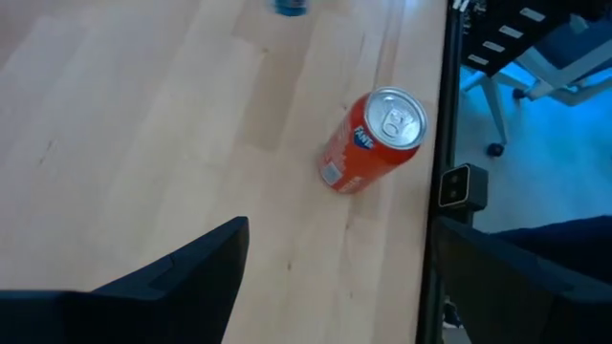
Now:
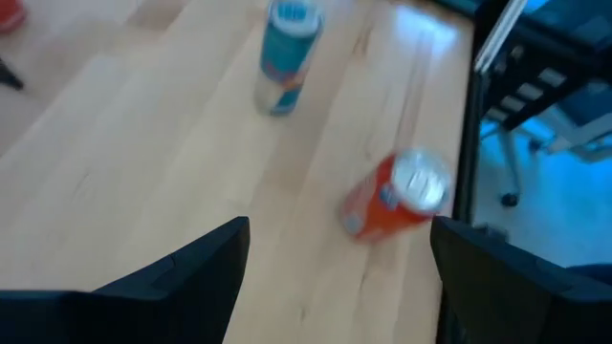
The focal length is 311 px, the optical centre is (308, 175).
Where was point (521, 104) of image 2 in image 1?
[502, 46]
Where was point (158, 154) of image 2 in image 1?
[124, 120]
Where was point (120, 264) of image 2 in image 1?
[98, 234]
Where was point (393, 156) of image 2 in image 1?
[366, 97]
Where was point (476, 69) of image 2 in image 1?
[454, 9]
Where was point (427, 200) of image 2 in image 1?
[405, 137]
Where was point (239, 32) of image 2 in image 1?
out of view
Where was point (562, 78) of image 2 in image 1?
[543, 16]
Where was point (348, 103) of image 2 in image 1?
[321, 53]
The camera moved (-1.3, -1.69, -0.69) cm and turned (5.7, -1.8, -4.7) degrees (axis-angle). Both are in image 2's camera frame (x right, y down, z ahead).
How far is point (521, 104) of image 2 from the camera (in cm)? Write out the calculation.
Same point in image 1: (502, 46)
Lens distortion: small
Without the rotation = (502, 46) rotated by (-5.7, 1.8, 4.7) degrees = (518, 95)
Parallax in y = 95 - 104 = -9 px, too small to triangulate
Estimated depth ≈ 64.5 cm
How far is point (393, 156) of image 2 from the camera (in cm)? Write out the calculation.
Same point in image 1: (366, 97)
Lens distortion: small
Without the rotation = (366, 97) rotated by (-5.7, 1.8, 4.7) degrees = (380, 134)
Parallax in y = 134 - 156 = -22 px
Pixels from centre = 134 - 175 = -41 px
Depth = (focal length * move down - pixels from centre * move ahead) / parallax = (311 * (-1.69) - (-41) * (-0.69)) / (-22) = (-525.59 - 28.29) / (-22) = -553.88 / (-22) = 25.2 cm
